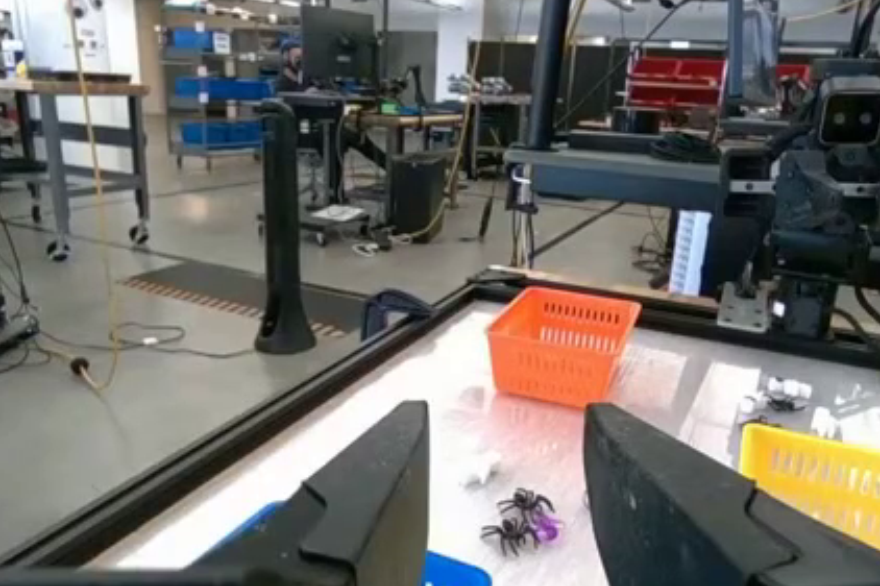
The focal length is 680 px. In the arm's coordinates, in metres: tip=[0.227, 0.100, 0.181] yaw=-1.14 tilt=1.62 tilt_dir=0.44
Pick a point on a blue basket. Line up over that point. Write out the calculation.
Blue basket: at (457, 584)
Where the gripper would land: below the image
Error right in the image ≈ -0.001 m
Error up in the image ≈ 0.134 m
Image right, in the arm's axes = (cos(yaw), sin(yaw)) = (cos(-1.14), sin(-1.14)) = (0.418, -0.909)
Image up, in the arm's axes = (-sin(yaw), cos(yaw)) = (0.909, 0.418)
Move = error right × image right + error up × image up = -0.001 × (0.418, -0.909) + 0.134 × (0.909, 0.418) = (0.121, 0.057) m
Target = tip + move = (0.227, 0.100) + (0.121, 0.057) = (0.348, 0.157) m
Distance to move = √(0.121² + 0.057²) = 0.134 m
Already lined up (within 0.02 m)? 0.134 ≥ 0.02, so no
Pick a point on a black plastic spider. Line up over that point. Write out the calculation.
Black plastic spider: at (514, 528)
Where the gripper would land: below the image
Error right in the image ≈ 0.034 m
Error up in the image ≈ 0.242 m
Image right, in the arm's axes = (cos(yaw), sin(yaw)) = (cos(-1.14), sin(-1.14)) = (0.418, -0.909)
Image up, in the arm's axes = (-sin(yaw), cos(yaw)) = (0.909, 0.418)
Move = error right × image right + error up × image up = 0.034 × (0.418, -0.909) + 0.242 × (0.909, 0.418) = (0.234, 0.070) m
Target = tip + move = (0.227, 0.100) + (0.234, 0.070) = (0.461, 0.170) m
Distance to move = √(0.234² + 0.070²) = 0.244 m
Already lined up (within 0.02 m)? 0.244 ≥ 0.02, so no
